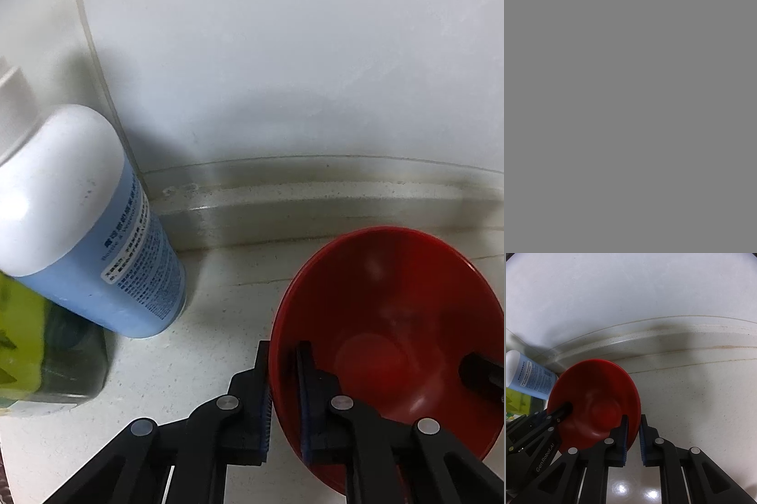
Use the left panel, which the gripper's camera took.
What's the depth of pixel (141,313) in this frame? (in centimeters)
10.9 centimeters.
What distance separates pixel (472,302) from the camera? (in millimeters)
104 millimeters.
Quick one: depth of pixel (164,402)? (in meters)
0.132 meters.
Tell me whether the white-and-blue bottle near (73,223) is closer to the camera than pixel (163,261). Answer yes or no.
Yes.
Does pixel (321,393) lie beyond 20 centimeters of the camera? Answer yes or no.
No.
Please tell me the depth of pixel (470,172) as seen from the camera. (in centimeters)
14.0 centimeters.
